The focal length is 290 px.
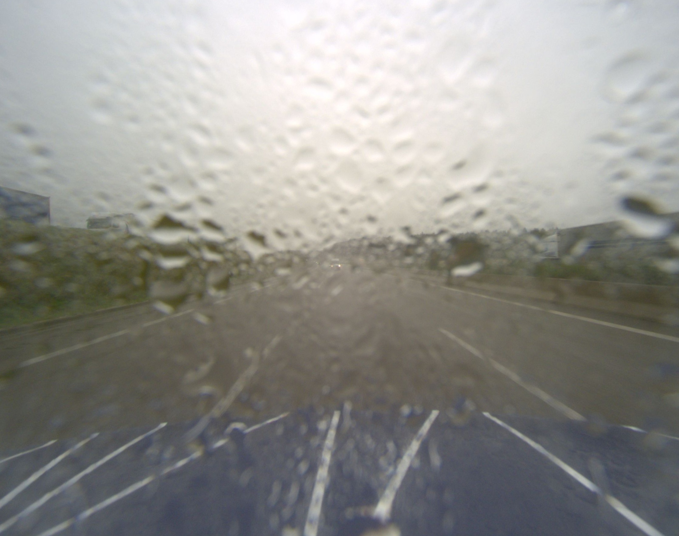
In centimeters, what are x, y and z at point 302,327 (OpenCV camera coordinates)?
(-97, 156, 755)

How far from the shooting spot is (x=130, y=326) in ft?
27.3

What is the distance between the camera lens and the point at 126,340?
670 centimetres

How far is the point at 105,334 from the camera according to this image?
7.35 metres

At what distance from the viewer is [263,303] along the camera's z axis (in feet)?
41.0

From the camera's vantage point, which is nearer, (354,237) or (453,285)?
(354,237)

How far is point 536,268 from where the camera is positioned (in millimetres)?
13213

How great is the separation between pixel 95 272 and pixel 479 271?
20499 mm

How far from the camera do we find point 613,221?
19.4 m

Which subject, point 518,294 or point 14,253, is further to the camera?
point 14,253

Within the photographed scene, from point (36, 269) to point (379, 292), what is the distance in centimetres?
1516

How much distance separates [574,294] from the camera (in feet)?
29.0

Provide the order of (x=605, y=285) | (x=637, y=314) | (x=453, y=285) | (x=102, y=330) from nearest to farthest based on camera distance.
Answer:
1. (x=637, y=314)
2. (x=102, y=330)
3. (x=605, y=285)
4. (x=453, y=285)

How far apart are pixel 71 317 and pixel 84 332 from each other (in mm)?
2508

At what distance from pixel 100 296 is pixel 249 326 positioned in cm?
1107

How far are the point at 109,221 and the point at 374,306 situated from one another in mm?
30478

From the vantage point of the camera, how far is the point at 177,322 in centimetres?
863

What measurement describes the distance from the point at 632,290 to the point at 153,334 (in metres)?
12.0

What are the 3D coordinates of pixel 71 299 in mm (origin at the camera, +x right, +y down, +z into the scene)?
(-11513, 1362, 12364)

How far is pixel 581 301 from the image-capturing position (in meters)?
8.59

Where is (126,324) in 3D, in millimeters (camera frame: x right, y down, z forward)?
(-6457, 1697, 8728)

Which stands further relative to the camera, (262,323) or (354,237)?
(262,323)

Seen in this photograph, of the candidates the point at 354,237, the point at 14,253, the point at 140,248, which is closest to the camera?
the point at 354,237
